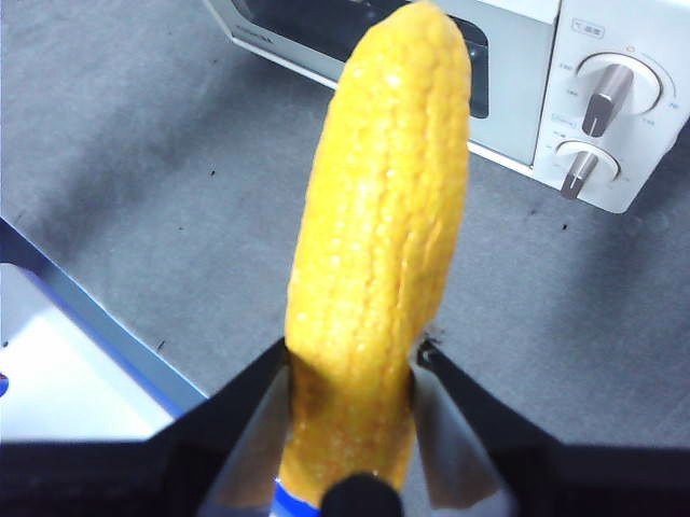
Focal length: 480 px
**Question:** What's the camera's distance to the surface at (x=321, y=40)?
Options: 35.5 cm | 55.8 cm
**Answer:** 35.5 cm

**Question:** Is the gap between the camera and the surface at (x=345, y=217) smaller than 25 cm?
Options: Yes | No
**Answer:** Yes

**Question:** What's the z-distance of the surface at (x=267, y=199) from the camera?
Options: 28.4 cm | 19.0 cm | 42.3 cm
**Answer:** 42.3 cm

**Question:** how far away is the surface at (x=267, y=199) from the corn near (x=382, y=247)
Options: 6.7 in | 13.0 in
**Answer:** 13.0 in

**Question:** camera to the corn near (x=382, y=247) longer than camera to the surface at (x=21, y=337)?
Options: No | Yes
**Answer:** No

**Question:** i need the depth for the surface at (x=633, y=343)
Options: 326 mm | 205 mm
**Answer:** 326 mm

